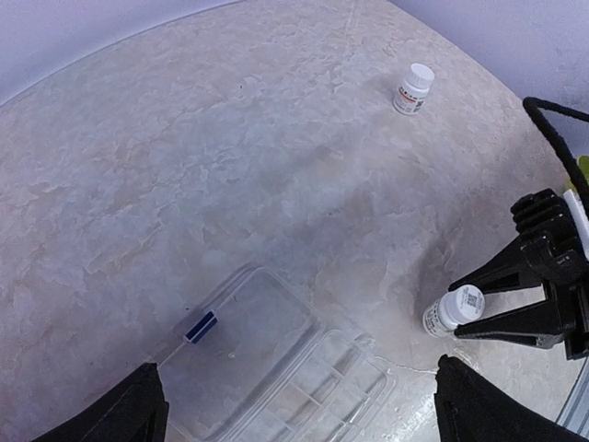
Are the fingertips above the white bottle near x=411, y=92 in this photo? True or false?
False
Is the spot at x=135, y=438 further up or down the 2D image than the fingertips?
Down
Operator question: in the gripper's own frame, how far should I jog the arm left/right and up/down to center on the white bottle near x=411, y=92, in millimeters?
Right: 131 mm, up: 72 mm
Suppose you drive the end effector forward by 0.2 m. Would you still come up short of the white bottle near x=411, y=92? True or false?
True
